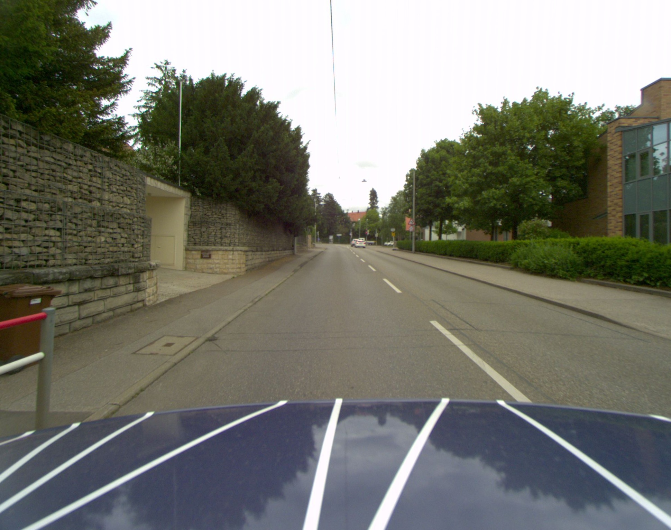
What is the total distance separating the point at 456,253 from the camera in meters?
23.5

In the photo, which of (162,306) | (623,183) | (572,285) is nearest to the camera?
(162,306)

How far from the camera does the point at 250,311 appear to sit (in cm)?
751

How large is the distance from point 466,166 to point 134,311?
2104cm

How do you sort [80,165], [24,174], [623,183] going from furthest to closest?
1. [623,183]
2. [80,165]
3. [24,174]

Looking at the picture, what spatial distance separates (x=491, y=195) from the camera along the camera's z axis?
62.8 feet

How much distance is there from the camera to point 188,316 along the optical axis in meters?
6.79

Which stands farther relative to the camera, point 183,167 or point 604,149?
point 604,149

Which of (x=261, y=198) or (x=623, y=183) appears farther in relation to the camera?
(x=623, y=183)

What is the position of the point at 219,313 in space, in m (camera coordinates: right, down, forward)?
(-2.59, 1.07, 7.13)

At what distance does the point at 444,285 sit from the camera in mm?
10757

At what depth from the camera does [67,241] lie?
4.93 metres

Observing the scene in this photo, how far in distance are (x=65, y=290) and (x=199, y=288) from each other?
17.8 ft

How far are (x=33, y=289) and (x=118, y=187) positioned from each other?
110 inches

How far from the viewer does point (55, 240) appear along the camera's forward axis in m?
4.75

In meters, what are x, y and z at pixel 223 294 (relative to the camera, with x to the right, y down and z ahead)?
(-3.25, 0.84, 9.26)

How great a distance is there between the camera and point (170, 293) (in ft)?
29.1

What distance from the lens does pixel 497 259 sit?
17443 mm

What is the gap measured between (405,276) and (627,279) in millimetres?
6768

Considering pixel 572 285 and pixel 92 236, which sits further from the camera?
pixel 572 285

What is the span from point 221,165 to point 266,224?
743 centimetres

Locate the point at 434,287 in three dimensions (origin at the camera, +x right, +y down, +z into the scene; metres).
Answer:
(3.15, 0.70, 10.00)

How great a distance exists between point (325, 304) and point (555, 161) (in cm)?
1841
